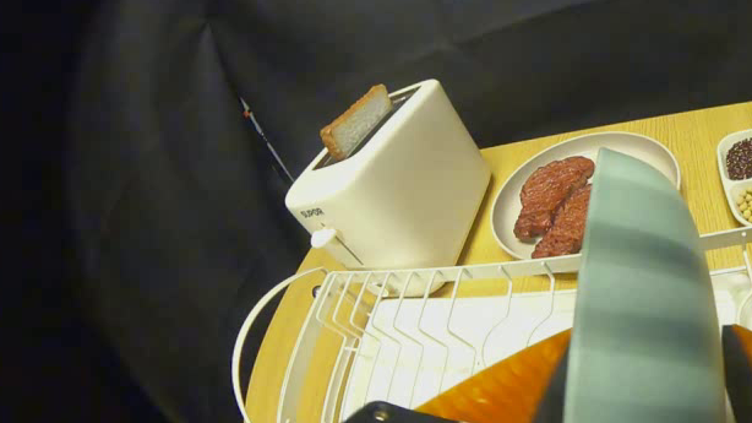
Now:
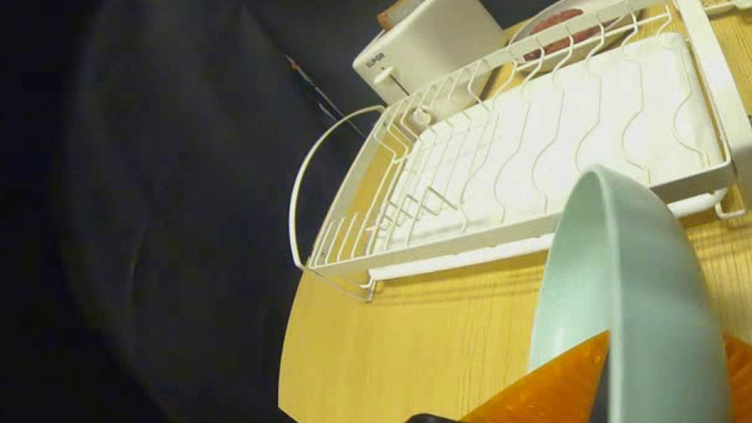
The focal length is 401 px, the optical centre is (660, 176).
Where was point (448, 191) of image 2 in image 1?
out of view
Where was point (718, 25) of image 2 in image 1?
out of view
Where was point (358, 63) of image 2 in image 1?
[292, 204]
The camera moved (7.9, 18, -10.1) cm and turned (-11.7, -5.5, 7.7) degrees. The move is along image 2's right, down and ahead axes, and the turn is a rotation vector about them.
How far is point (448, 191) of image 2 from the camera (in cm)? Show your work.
Same point in image 1: out of view, so can't triangulate
Depth ~ 36.3 cm
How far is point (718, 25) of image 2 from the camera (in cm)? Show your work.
Same point in image 1: out of view, so can't triangulate
Depth ~ 42.0 cm
